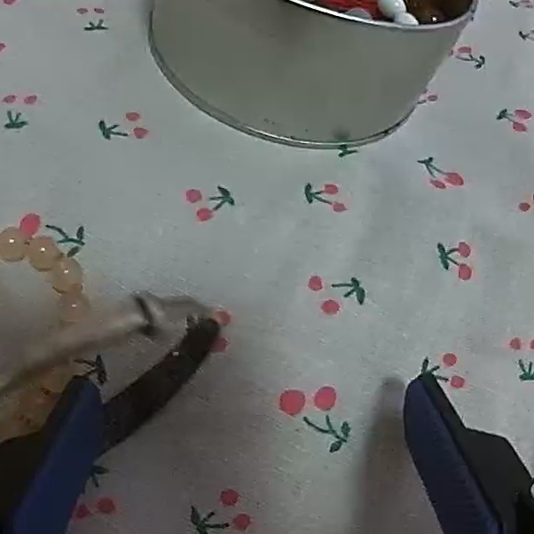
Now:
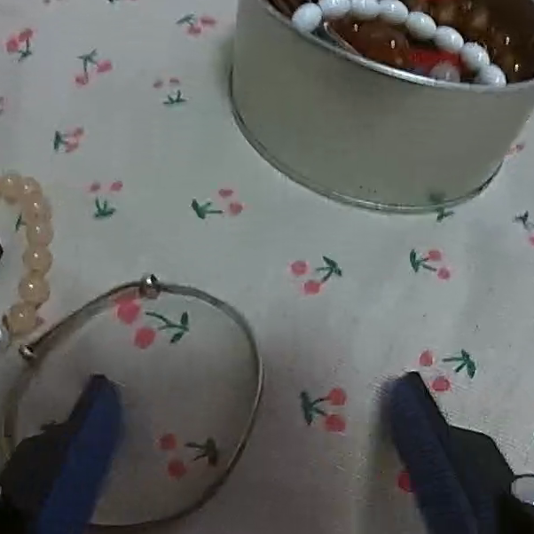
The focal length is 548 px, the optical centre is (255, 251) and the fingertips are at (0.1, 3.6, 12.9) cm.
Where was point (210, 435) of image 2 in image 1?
[99, 352]
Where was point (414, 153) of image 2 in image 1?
[320, 89]
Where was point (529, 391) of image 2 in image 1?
[420, 325]
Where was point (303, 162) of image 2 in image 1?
[212, 93]
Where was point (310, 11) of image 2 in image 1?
out of view
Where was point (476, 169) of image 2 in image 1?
[384, 112]
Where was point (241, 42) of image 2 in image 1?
out of view
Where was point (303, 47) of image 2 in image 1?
out of view
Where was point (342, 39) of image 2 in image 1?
out of view
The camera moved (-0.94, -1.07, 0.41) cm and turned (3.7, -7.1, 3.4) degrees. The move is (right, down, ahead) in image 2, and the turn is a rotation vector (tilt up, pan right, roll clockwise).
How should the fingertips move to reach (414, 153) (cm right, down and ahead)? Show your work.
In image 1: (320, 89)
Lens distortion: too large to triangulate
Estimated depth ≈ 13.5 cm
Right of the camera ≈ 4.1 cm
Down from the camera ≈ -2.5 cm
From the fingertips = (right, down, depth) - fingertips = (4.1, -2.5, 13.5) - (0.1, 3.6, 12.9) = (4.0, -6.1, 0.6) cm
Between the fingers? no
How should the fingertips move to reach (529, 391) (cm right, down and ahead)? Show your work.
In image 1: (420, 325)
Lens distortion: too large to triangulate
Estimated depth ≈ 12.1 cm
Right of the camera ≈ 6.8 cm
Down from the camera ≈ 3.5 cm
From the fingertips = (right, down, depth) - fingertips = (6.8, 3.5, 12.1) - (0.1, 3.6, 12.9) = (6.7, -0.1, -0.8) cm
Between the fingers? no
